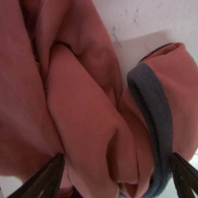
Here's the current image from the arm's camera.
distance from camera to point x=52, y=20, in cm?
9.1 centimetres
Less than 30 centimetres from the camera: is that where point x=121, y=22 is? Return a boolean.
True
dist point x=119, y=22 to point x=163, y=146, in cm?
11.9 centimetres
